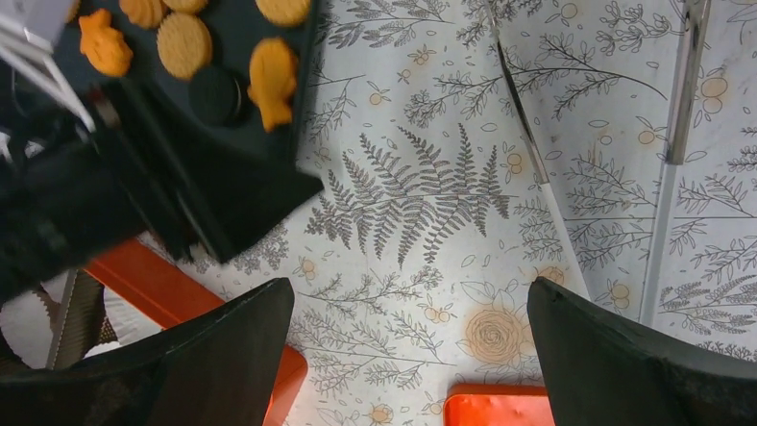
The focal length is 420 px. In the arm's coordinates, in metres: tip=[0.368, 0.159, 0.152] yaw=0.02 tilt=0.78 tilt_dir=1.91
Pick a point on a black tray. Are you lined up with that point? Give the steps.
Black tray: at (237, 24)
Going straight down, the gripper lands at: (474, 232)
Gap right in the picture ≈ -0.183 m
Gap up in the picture ≈ 0.156 m
Picture right, in the arm's axes = (cos(yaw), sin(yaw)) = (cos(0.02), sin(0.02)) = (1.000, 0.020)
Picture up, in the arm's axes = (-sin(yaw), cos(yaw)) = (-0.020, 1.000)
Move = gap right * picture right + gap up * picture up = -0.183 * (1.000, 0.020) + 0.156 * (-0.020, 1.000) = (-0.186, 0.152) m
New position = tip + move = (0.368, 0.159) + (-0.186, 0.152) = (0.182, 0.311) m
Length of the move = sqrt((-0.186)^2 + 0.152^2) = 0.240 m
Lined up (within 0.02 m)? 0.240 >= 0.02, so no
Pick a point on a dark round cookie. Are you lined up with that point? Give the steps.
Dark round cookie: at (215, 88)
Going straight down, the gripper lands at: (474, 232)
Gap right in the picture ≈ -0.202 m
Gap up in the picture ≈ 0.108 m
Picture right, in the arm's axes = (cos(yaw), sin(yaw)) = (cos(0.02), sin(0.02)) = (1.000, 0.020)
Picture up, in the arm's axes = (-sin(yaw), cos(yaw)) = (-0.020, 1.000)
Move = gap right * picture right + gap up * picture up = -0.202 * (1.000, 0.020) + 0.108 * (-0.020, 1.000) = (-0.204, 0.104) m
New position = tip + move = (0.368, 0.159) + (-0.204, 0.104) = (0.164, 0.263) m
Length of the move = sqrt((-0.204)^2 + 0.104^2) = 0.229 m
Lined up (within 0.02 m)? 0.229 >= 0.02, so no
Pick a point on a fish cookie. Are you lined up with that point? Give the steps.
Fish cookie: at (275, 62)
Going straight down, the gripper lands at: (474, 232)
Gap right in the picture ≈ -0.143 m
Gap up in the picture ≈ 0.122 m
Picture right, in the arm's axes = (cos(yaw), sin(yaw)) = (cos(0.02), sin(0.02)) = (1.000, 0.020)
Picture up, in the arm's axes = (-sin(yaw), cos(yaw)) = (-0.020, 1.000)
Move = gap right * picture right + gap up * picture up = -0.143 * (1.000, 0.020) + 0.122 * (-0.020, 1.000) = (-0.145, 0.119) m
New position = tip + move = (0.368, 0.159) + (-0.145, 0.119) = (0.223, 0.278) m
Length of the move = sqrt((-0.145)^2 + 0.119^2) = 0.188 m
Lined up (within 0.02 m)? 0.188 >= 0.02, so no
